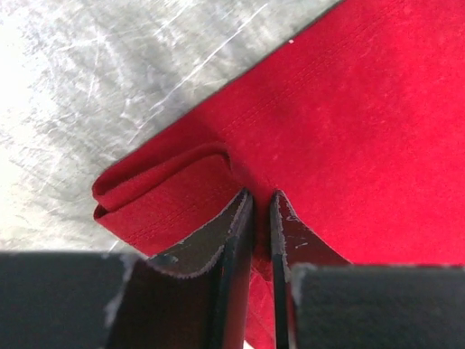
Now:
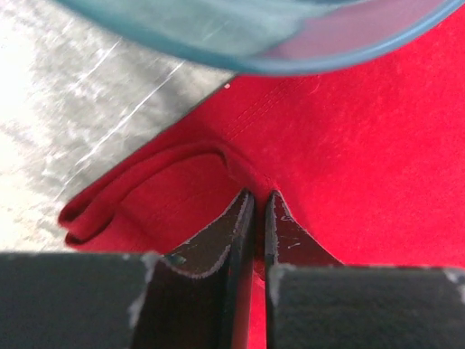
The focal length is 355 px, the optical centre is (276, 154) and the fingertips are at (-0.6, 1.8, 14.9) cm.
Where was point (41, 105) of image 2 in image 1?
[128, 48]
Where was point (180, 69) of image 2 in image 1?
[248, 23]
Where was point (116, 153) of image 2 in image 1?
[187, 101]
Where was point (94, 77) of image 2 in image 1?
[175, 24]
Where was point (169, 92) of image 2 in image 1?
[238, 45]
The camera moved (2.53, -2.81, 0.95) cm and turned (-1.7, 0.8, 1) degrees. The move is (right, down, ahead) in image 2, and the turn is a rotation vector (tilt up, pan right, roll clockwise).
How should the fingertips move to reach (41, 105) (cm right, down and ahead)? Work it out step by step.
In image 1: (128, 48)
Lens distortion: small
Without the rotation = (128, 48) rotated by (1.7, -0.8, -1) degrees = (119, 38)
Shift in x = 119 - 41 = 78 px
Pixels from centre = 119 - 276 = -157 px
Depth = (focal length · move right - pixels from centre · move ahead) / shift = (355 · 2.53 - (-157) · 0.95) / 78 = (898.15 - (-149.15)) / 78 = 1047.3 / 78 = 13.4 cm
Right of the camera ≈ -9.0 cm
Down from the camera ≈ -1.9 cm
From the fingertips = (right, down, depth) - fingertips = (-9.0, -1.9, 13.4) - (-0.6, 1.8, 14.9) = (-8.4, -3.7, -1.5) cm
Is that point where the fingertips would close? no
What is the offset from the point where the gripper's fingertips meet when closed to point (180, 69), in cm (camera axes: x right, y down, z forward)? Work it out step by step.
In image 1: (248, 23)
Lens distortion: small
Without the rotation = (248, 23) rotated by (1.7, -0.8, -1) degrees = (240, 11)
Shift in x = 240 - 180 = 60 px
Pixels from centre = 240 - 276 = -36 px
Depth = (focal length · move right - pixels from centre · move ahead) / shift = (355 · 2.53 - (-36) · 0.95) / 60 = (898.15 - (-34.2)) / 60 = 932.35 / 60 = 15.5 cm
Right of the camera = (x - centre x) · depth / focal length = (180 - 276) · 15.5 / 355 = -4.2 cm
Down from the camera = (y - centre y) · depth / focal length = (69 - 154) · 15.5 / 355 = -3.7 cm
From the fingertips = (right, down, depth) - fingertips = (-4.2, -3.7, 15.5) - (-0.6, 1.8, 14.9) = (-3.6, -5.5, 0.6) cm
Is that point where the fingertips would close? no
